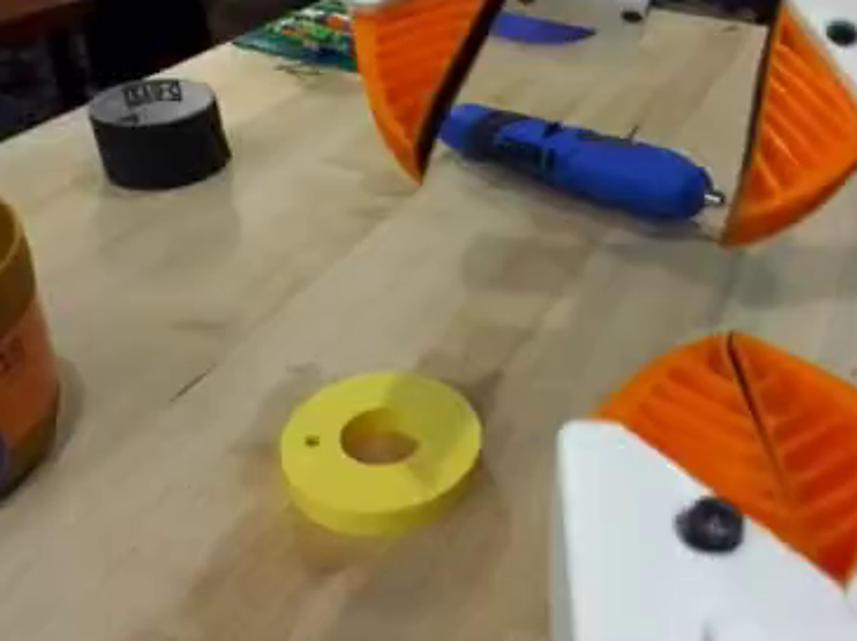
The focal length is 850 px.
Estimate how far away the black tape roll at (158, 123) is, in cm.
56.2
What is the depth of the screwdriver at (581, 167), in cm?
56.7
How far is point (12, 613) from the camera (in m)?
0.320
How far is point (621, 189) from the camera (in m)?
0.561
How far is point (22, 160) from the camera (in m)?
0.622
